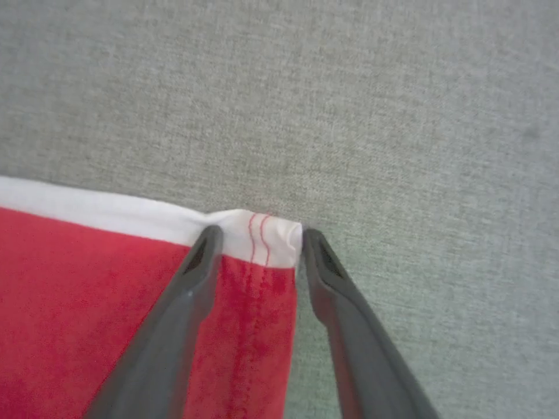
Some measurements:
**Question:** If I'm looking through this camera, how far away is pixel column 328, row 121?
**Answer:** 10.4 centimetres

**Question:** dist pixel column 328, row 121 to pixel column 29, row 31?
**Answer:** 11.1 centimetres

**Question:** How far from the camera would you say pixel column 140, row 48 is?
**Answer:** 9.6 centimetres

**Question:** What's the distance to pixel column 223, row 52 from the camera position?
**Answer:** 10.0 centimetres

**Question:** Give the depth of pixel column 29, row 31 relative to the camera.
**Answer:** 9.0 centimetres

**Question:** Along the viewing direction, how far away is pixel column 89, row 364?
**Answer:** 8.8 centimetres

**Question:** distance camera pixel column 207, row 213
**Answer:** 9.6 centimetres

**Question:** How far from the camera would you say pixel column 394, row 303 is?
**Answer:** 10.4 centimetres

